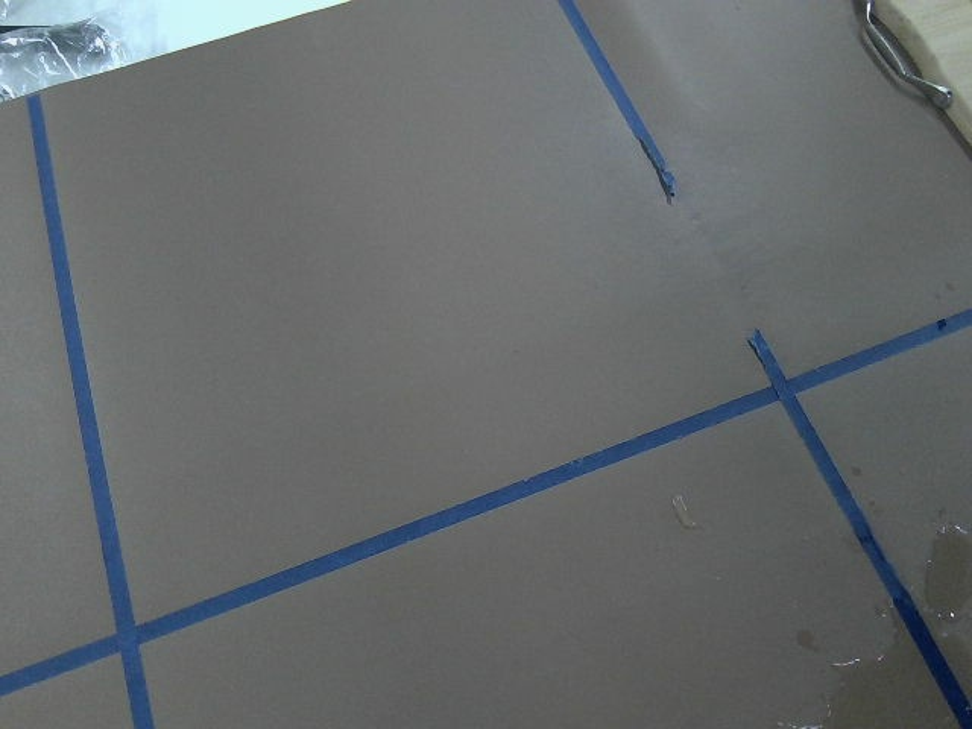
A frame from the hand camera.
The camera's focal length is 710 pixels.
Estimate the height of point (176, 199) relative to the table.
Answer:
Point (176, 199) is 0.0 centimeters above the table.
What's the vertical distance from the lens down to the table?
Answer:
The camera is 41.2 centimeters above the table.
